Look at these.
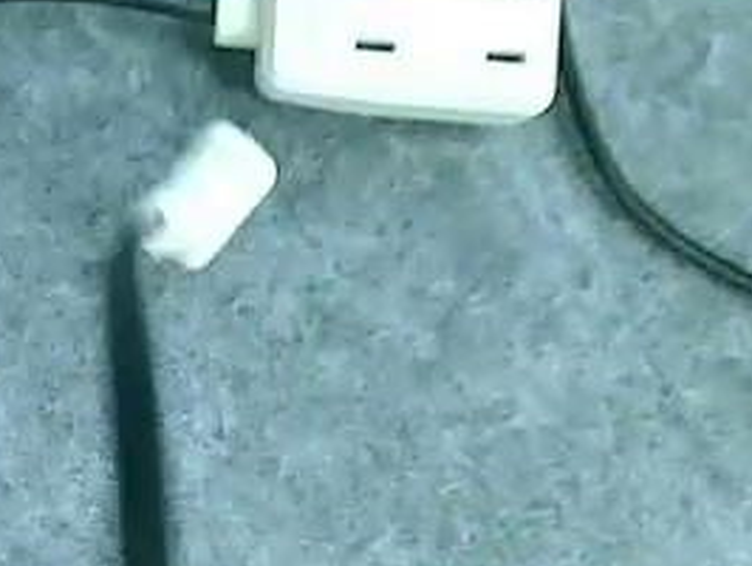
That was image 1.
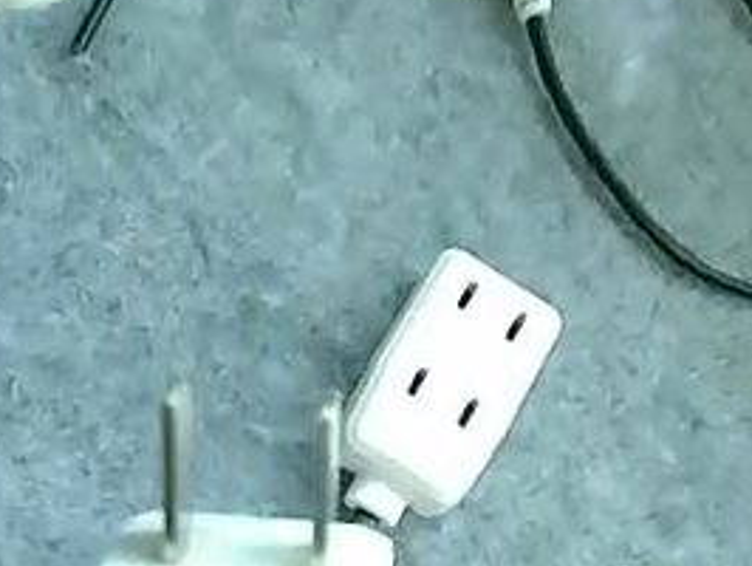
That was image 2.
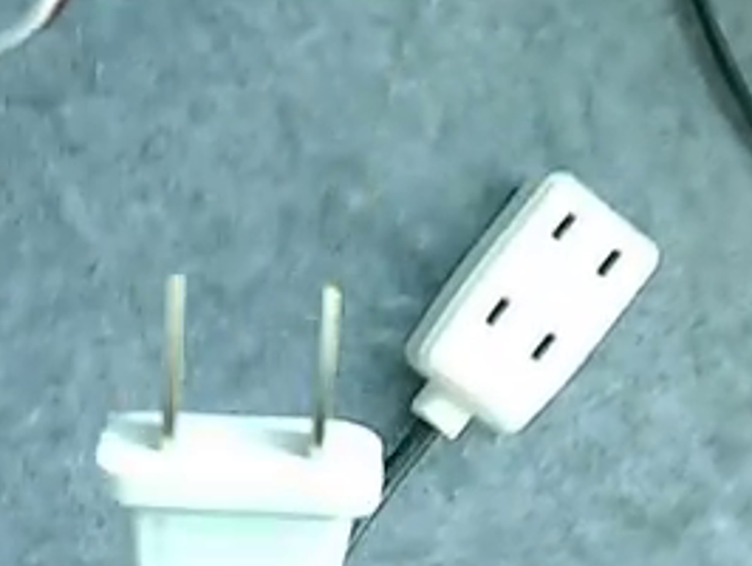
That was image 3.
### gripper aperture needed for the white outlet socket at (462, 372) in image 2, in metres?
0.031

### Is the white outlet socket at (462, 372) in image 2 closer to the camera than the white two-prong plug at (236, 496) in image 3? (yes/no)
no

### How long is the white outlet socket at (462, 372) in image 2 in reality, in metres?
0.049

